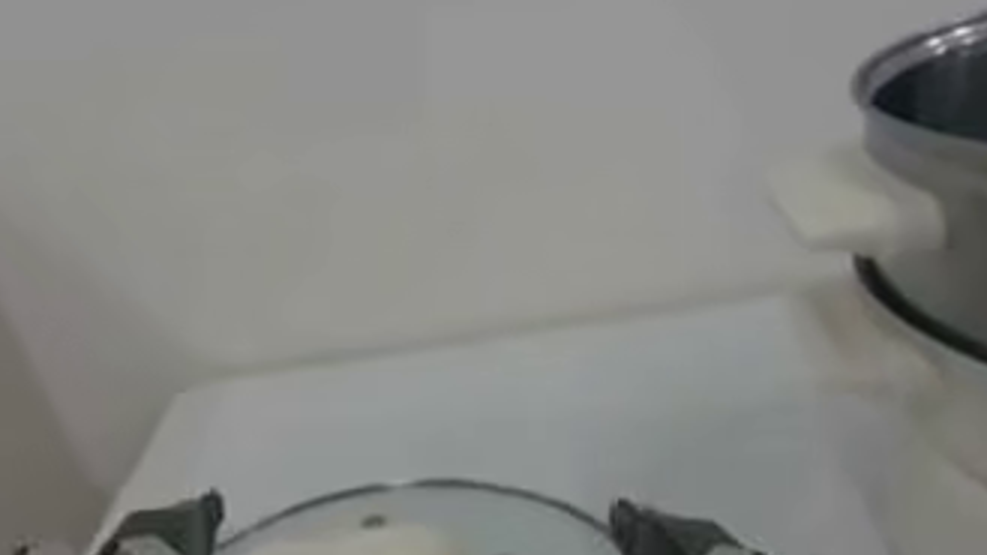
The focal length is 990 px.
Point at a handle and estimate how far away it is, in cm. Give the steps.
Location: (853, 211)
Edges: (772, 201), (934, 201)
Span in pixels = 934 − 772 = 162 px
True span ≈ 5.6 cm
Depth = focal length × true span / span in pixels = 990 × 5.6 / 162 = 34.2 cm
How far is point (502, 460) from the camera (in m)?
0.599
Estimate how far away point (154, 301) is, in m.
0.792
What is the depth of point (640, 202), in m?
0.718
